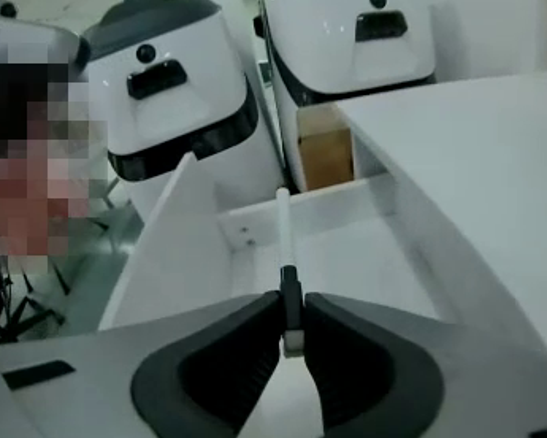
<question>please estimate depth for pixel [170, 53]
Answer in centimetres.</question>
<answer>54.0 centimetres.</answer>
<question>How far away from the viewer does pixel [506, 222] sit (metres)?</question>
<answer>0.108 metres.</answer>
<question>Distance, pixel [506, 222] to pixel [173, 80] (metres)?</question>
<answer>0.762 metres.</answer>
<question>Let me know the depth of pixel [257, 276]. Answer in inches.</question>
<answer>14.5 inches.</answer>
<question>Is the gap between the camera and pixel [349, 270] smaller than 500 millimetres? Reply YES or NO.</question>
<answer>YES.</answer>
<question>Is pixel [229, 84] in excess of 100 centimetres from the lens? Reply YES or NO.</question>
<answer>NO.</answer>
